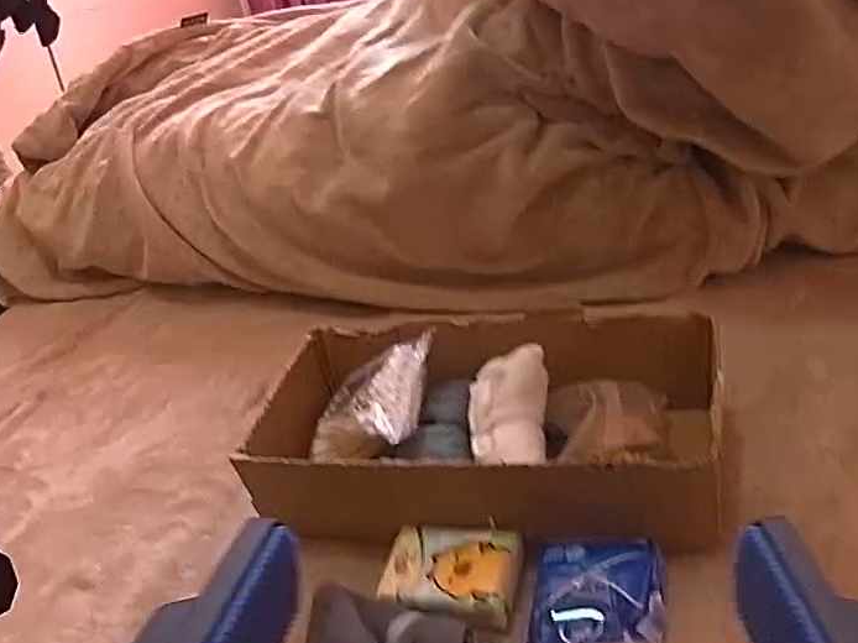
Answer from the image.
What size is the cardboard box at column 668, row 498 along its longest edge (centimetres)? 26.9 centimetres.
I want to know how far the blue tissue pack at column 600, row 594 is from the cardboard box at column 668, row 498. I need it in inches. 2.1 inches.
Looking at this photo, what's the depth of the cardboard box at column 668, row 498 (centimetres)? 33.6 centimetres.
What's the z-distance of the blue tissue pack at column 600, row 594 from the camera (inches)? 12.9 inches.
